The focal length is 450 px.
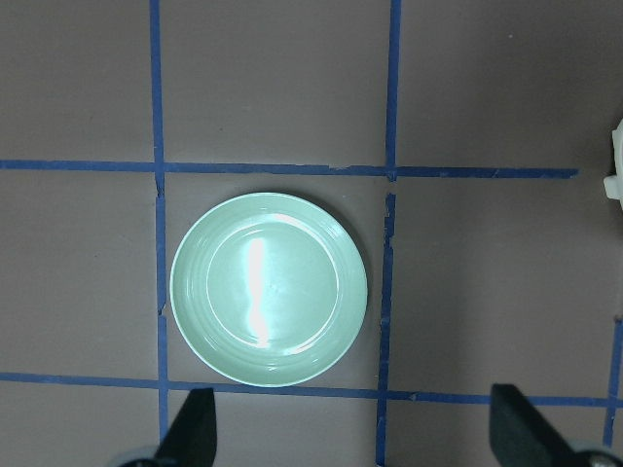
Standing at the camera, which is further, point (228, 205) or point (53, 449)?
point (53, 449)

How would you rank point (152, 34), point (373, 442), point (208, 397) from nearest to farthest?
point (208, 397) < point (152, 34) < point (373, 442)

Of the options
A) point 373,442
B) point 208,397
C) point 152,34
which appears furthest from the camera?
point 373,442

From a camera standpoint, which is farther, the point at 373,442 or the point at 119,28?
the point at 373,442

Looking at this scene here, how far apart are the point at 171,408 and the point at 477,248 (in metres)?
0.381

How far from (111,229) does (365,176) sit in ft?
0.917

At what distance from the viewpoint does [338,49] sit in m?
0.454

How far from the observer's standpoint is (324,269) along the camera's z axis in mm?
478

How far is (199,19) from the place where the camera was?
0.458 metres

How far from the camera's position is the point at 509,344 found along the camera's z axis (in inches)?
18.97

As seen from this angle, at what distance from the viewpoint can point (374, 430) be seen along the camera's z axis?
50.2cm

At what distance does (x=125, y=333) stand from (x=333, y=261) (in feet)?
0.812

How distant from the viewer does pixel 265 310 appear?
19.24 inches

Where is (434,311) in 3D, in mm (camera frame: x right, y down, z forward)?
(129, 82, 482)

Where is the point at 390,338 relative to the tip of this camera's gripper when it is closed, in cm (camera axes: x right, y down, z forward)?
(7.1, 5.4, 32.8)

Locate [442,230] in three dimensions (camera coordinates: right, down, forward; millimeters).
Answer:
(134, -5, 471)

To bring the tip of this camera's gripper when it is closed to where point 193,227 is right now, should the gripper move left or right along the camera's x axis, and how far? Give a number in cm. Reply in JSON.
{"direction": "left", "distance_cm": 13.7}

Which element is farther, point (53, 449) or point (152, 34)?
point (53, 449)

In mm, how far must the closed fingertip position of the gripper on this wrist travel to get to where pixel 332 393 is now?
359

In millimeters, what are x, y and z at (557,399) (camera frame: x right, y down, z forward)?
(263, 177, 486)

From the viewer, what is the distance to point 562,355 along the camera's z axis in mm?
480

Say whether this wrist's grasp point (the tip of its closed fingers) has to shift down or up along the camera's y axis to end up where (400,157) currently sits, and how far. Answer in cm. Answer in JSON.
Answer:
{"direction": "up", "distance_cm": 13.8}

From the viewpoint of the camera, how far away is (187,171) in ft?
1.569

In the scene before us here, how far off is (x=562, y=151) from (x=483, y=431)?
0.310 meters

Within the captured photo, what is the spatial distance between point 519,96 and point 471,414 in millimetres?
340

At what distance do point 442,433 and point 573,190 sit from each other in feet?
0.967

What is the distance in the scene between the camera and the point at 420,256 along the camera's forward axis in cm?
47.5
